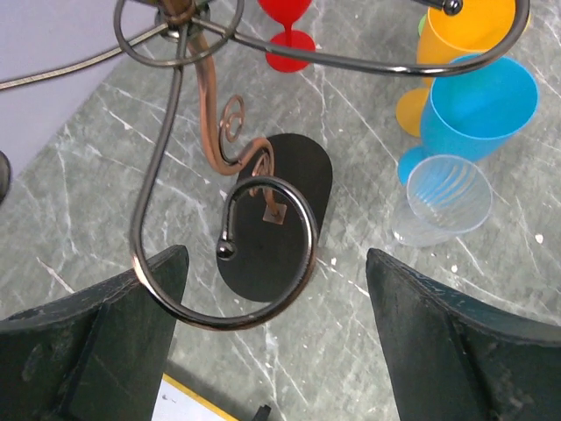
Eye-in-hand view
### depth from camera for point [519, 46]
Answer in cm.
46.9

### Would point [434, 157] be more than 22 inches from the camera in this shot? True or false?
False

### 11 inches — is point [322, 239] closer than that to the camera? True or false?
False

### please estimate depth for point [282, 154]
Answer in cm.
45.1

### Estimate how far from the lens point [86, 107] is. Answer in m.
0.523

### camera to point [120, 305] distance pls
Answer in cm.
9.3

